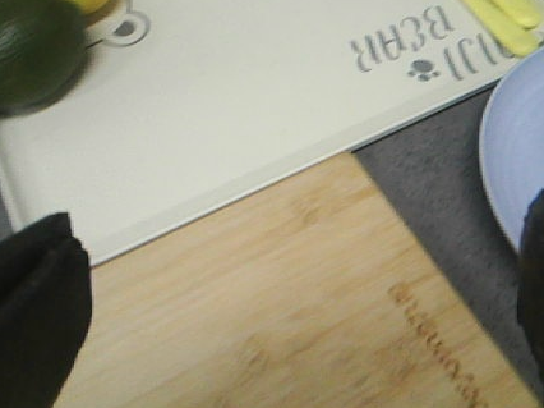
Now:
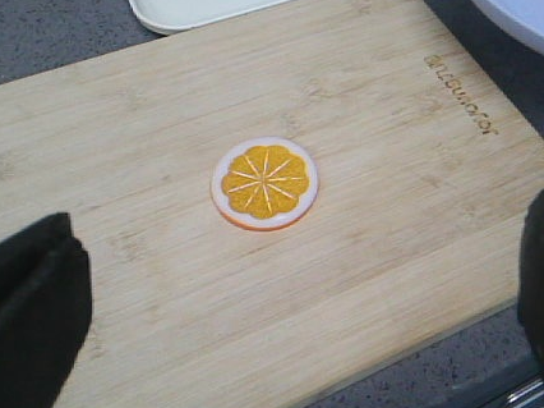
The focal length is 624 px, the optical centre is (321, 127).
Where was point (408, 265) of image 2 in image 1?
out of view
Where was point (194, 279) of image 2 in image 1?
out of view
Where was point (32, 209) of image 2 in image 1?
out of view
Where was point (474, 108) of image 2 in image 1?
[455, 366]
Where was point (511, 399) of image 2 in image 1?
out of view
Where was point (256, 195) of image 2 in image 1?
out of view
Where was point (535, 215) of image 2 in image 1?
on the gripper
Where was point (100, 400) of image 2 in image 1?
out of view
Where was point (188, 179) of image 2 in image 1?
out of view
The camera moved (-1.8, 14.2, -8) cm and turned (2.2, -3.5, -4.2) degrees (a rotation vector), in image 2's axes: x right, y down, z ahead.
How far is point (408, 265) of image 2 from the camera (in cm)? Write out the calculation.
In image 1: out of view, so can't triangulate
Depth by eye ≈ 30.8 cm
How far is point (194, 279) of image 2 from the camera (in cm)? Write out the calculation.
In image 1: out of view, so can't triangulate
Depth by eye ≈ 30.0 cm
